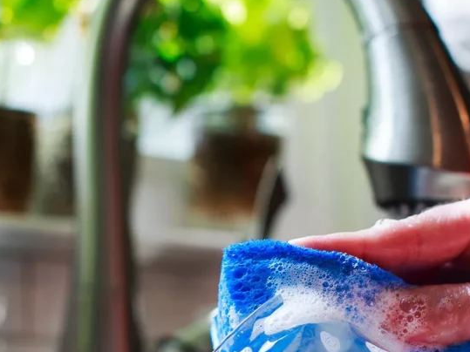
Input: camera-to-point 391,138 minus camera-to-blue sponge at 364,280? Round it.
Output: Something like 0.12 m.
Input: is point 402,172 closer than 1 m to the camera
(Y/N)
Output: Y.
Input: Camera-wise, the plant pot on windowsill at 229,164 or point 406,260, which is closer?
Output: Point 406,260 is closer.
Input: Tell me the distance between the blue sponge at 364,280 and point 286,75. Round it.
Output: Straight line: 0.60 m.
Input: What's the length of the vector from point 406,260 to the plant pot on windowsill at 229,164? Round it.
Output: The distance is about 0.52 m.
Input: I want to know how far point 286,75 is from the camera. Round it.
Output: I'd say 0.99 m.
